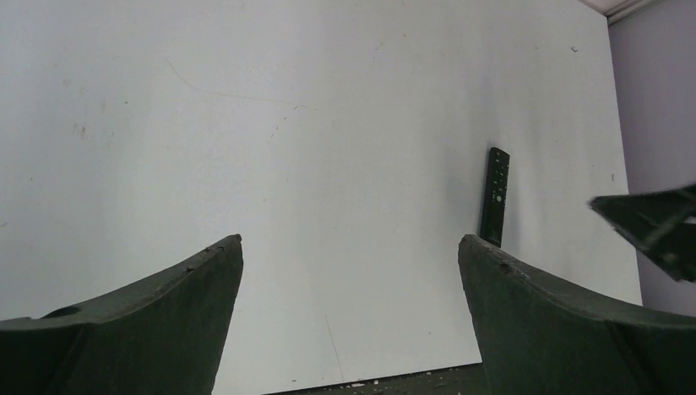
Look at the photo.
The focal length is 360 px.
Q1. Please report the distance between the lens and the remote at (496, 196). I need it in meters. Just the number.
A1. 0.542

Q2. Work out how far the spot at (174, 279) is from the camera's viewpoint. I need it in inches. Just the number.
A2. 3.9

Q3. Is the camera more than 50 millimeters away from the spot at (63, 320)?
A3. yep

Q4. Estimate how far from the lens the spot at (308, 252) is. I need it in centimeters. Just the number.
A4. 40.2

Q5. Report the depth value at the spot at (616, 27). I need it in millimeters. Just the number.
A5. 857

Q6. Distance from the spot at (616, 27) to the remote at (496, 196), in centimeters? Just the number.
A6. 66.8

